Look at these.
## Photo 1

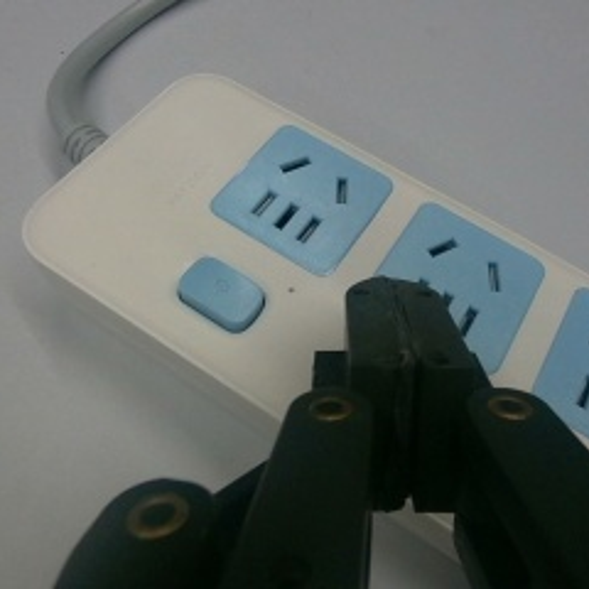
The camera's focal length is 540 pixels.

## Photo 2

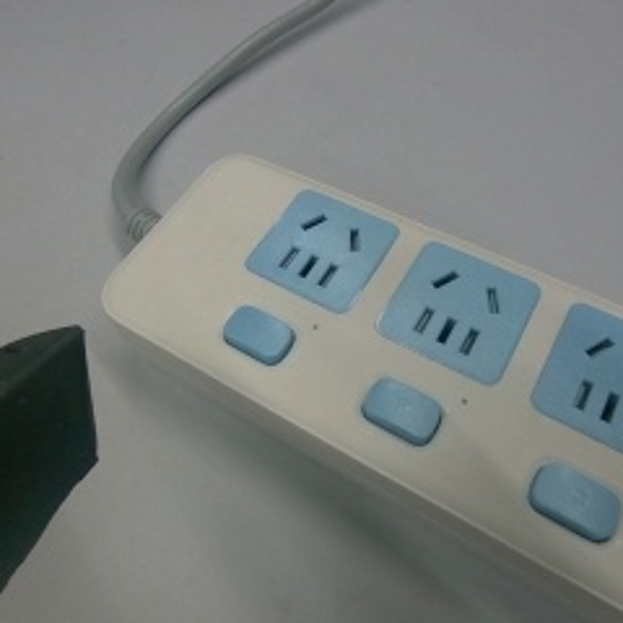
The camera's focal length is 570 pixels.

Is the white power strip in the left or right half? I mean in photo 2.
right
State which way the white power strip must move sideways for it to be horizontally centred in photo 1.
right
